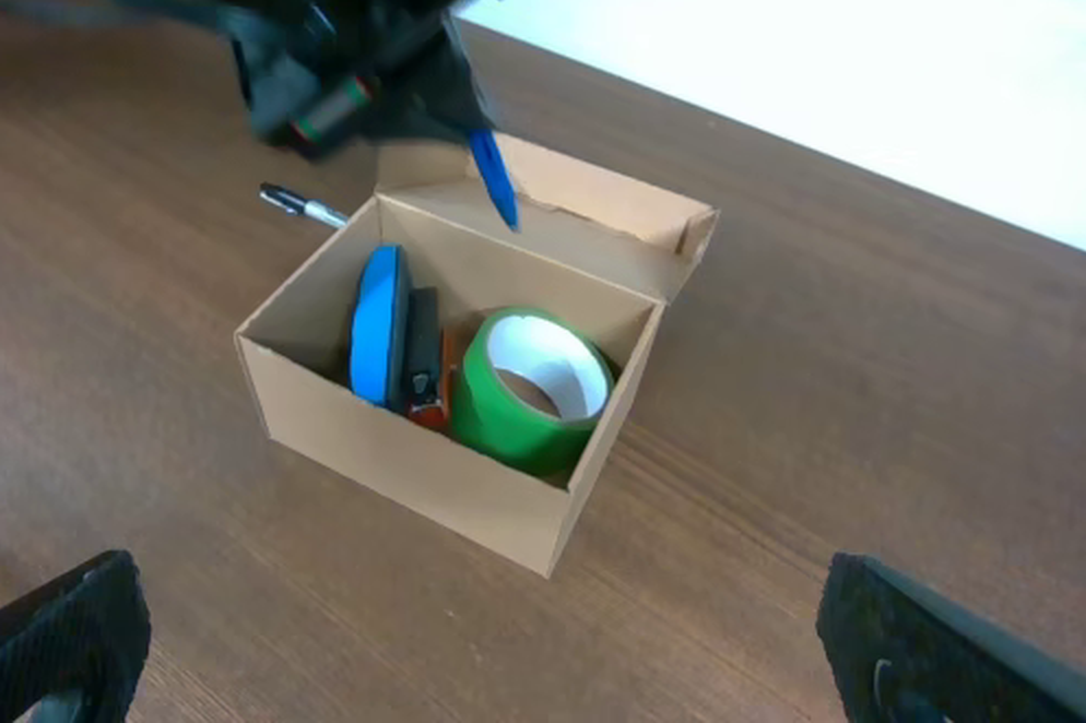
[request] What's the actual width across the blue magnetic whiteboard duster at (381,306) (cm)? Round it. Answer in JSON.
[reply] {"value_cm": 3}
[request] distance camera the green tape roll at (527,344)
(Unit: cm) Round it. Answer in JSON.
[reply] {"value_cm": 44}
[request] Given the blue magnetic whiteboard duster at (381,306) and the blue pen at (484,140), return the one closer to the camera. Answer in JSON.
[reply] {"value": "blue pen"}
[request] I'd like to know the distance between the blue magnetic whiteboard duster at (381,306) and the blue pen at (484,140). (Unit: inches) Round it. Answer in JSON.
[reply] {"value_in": 5}
